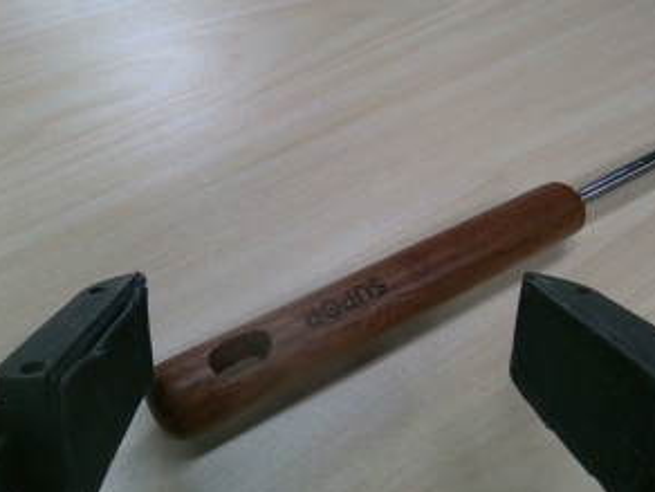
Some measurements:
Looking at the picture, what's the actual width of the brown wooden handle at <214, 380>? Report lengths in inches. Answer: I'd say 0.6 in.
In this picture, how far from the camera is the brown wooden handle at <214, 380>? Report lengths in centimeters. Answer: Roughly 10.8 cm from the viewpoint.
